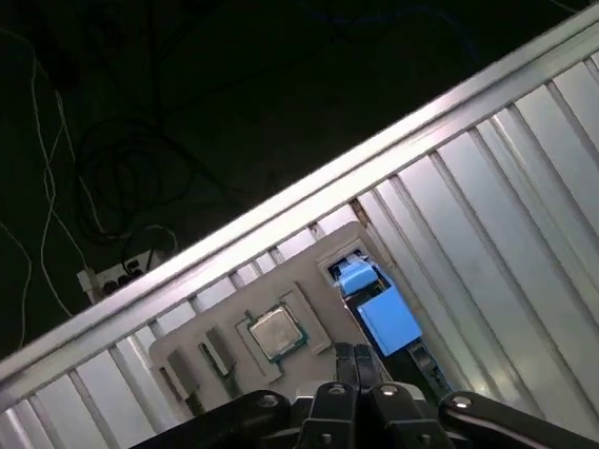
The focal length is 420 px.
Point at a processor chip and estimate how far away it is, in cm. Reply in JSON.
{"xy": [277, 333], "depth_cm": 33.0}
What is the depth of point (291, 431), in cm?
10.0
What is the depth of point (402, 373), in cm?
19.5
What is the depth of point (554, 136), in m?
0.356
